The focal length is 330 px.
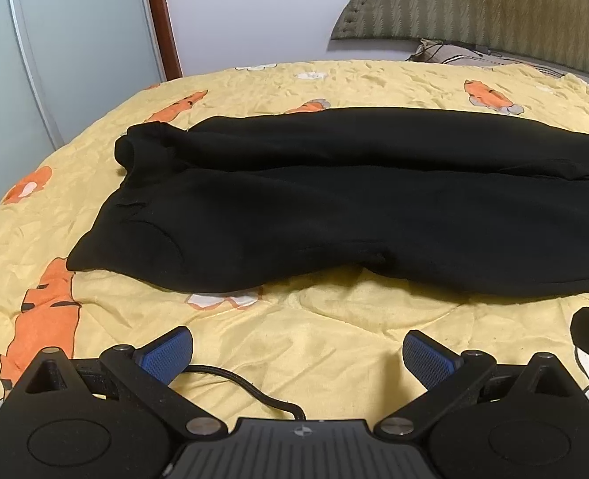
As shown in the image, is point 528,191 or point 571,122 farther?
point 571,122

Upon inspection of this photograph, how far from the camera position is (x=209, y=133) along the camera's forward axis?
337 mm

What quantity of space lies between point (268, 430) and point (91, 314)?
0.208m

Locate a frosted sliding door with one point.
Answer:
(40, 58)

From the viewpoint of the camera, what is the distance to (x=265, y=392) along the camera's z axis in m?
0.157

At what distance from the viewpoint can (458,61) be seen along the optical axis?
90.0 centimetres

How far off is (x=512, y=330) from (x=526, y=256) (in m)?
0.052

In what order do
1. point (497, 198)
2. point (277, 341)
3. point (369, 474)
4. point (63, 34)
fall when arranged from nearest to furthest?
point (369, 474) → point (277, 341) → point (497, 198) → point (63, 34)

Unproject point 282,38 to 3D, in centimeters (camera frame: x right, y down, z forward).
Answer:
(-5.6, -89.9, 128.6)

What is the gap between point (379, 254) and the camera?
19.3 centimetres

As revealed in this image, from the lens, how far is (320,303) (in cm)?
20.0

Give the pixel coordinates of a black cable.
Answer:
[252,388]

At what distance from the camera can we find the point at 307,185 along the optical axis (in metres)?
0.285

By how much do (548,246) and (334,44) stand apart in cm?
139.3

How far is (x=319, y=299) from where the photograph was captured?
0.667 ft

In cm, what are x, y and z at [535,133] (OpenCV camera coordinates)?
(29.4, -13.4, 31.3)

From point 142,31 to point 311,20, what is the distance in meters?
0.752

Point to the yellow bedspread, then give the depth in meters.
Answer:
(349, 336), 0.181 meters

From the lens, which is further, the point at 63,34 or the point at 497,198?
the point at 63,34

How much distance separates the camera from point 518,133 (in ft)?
1.016
